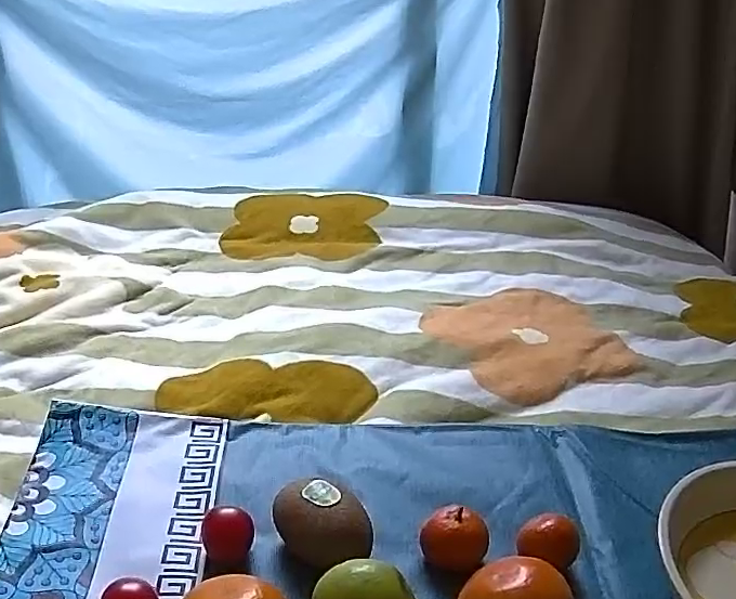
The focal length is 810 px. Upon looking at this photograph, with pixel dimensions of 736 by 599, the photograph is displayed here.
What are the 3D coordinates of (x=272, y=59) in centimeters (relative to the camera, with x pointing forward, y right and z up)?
(169.5, -18.9, 52.7)

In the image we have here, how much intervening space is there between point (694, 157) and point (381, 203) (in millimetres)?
739

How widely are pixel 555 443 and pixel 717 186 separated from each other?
1.287 m

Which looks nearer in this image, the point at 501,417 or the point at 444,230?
the point at 501,417

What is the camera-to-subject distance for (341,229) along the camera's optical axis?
136.1 cm

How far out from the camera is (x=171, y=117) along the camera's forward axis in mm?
1712

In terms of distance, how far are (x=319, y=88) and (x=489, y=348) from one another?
895mm

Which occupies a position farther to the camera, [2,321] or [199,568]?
[2,321]

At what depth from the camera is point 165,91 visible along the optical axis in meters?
1.689

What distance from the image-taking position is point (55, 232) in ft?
4.337

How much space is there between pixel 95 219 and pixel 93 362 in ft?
1.513

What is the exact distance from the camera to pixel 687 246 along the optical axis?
1.500 m

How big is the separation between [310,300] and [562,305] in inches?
14.58

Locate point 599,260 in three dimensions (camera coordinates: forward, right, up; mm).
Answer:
(1329, 388, 78)

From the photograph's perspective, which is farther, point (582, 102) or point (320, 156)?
point (320, 156)

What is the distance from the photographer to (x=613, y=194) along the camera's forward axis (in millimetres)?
1712

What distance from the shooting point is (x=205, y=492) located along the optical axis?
0.490m

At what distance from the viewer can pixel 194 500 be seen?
0.483 m

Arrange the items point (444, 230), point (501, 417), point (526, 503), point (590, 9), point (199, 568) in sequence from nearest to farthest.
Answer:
point (199, 568), point (526, 503), point (501, 417), point (444, 230), point (590, 9)

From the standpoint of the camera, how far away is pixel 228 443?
21.28 inches

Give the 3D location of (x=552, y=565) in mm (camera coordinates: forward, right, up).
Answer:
(391, 97, -131)

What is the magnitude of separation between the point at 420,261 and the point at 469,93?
0.658 meters

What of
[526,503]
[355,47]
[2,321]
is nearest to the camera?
[526,503]
